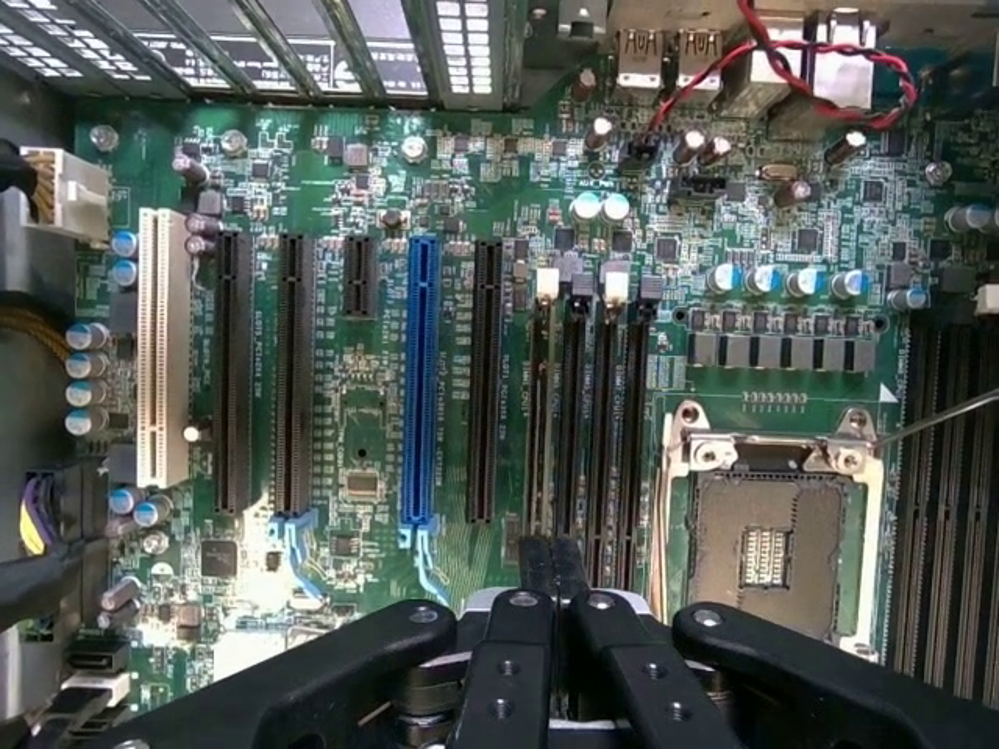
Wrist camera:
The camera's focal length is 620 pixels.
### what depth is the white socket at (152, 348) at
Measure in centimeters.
18.5

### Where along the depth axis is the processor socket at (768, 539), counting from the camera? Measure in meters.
0.202

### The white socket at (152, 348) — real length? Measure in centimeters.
8.4

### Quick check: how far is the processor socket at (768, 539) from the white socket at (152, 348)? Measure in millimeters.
205

